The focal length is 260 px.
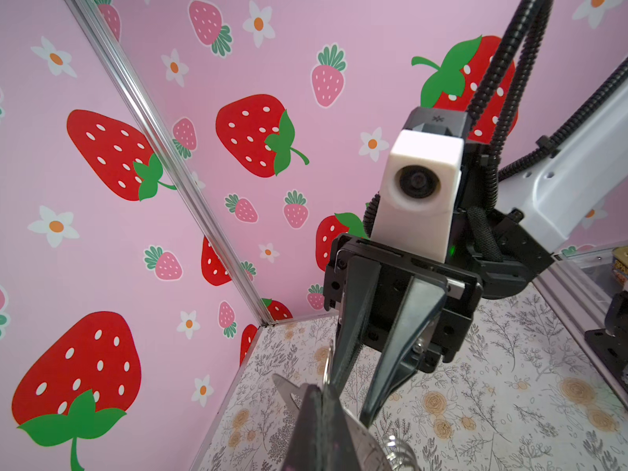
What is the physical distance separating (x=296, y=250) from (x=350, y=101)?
37.2 cm

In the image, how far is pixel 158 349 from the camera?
550 mm

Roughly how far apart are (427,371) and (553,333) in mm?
455

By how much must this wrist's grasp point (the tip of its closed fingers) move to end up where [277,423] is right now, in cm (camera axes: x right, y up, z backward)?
(-7.5, -30.3, -43.2)

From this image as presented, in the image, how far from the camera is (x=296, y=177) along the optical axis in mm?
640

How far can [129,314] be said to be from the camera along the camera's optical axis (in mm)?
518

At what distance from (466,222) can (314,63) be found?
0.44 meters

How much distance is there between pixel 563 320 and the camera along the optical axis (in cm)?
46.4

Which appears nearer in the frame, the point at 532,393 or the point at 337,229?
the point at 532,393

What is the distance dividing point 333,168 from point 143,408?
58.8cm

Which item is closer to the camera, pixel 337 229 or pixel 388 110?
pixel 388 110

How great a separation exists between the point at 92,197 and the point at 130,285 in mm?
170

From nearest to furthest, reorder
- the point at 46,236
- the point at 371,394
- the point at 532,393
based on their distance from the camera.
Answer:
the point at 371,394 → the point at 532,393 → the point at 46,236

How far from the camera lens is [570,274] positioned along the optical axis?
21.05 inches

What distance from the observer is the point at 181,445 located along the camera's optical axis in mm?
536

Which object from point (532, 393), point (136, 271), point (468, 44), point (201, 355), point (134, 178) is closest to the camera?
point (532, 393)

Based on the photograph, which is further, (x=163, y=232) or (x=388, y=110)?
(x=163, y=232)

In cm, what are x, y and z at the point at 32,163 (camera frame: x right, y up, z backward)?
(-45.5, 10.9, -44.6)

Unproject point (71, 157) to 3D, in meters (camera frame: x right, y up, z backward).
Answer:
(-0.439, 0.132, -0.499)

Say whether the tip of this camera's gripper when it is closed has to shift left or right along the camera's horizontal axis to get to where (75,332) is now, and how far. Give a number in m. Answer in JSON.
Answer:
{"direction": "left", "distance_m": 0.392}

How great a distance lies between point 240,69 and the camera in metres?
0.56

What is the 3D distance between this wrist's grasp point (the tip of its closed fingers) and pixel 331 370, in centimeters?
3.3

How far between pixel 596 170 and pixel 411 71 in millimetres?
375

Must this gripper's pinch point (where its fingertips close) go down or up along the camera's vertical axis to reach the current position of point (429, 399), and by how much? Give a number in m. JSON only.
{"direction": "down", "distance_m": 0.215}

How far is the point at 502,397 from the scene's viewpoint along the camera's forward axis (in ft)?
1.32

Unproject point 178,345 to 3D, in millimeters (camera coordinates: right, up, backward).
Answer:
(-303, -232, -591)

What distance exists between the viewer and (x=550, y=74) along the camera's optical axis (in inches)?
18.05
